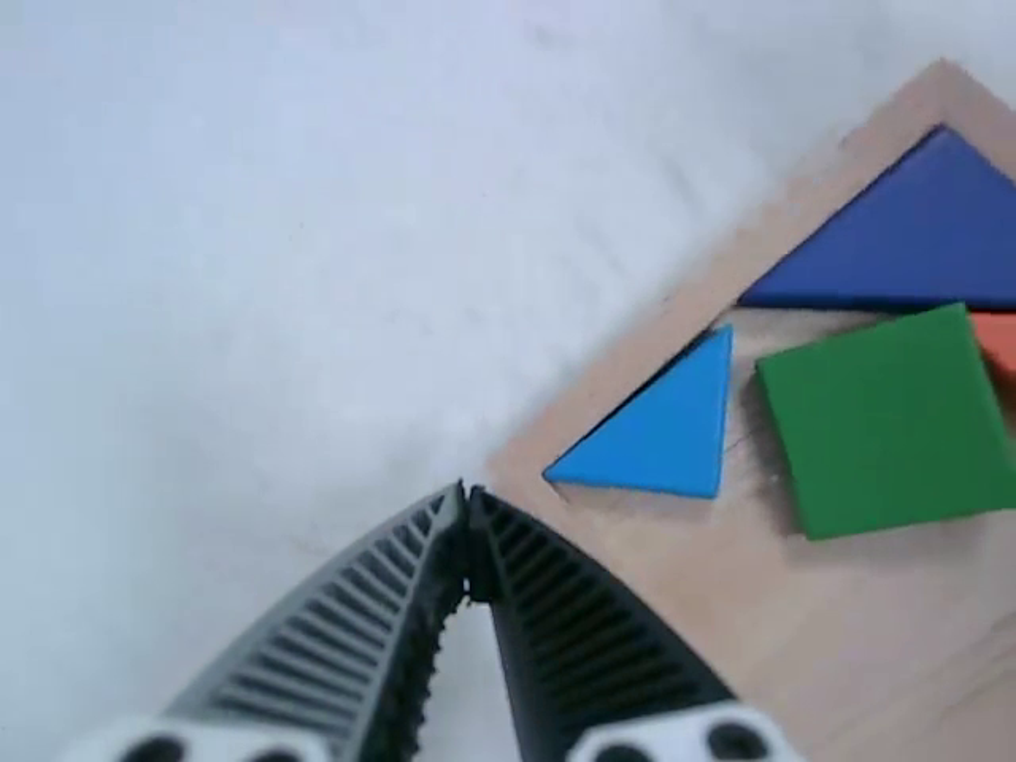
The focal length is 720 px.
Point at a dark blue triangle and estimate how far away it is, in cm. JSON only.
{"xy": [926, 238], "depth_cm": 12.7}
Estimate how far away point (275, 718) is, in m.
0.08
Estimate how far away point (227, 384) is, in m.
0.17
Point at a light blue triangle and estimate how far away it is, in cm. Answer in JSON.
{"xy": [661, 443], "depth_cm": 13.5}
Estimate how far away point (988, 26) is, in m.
0.14
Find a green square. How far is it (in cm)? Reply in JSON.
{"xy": [891, 427], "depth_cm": 12.3}
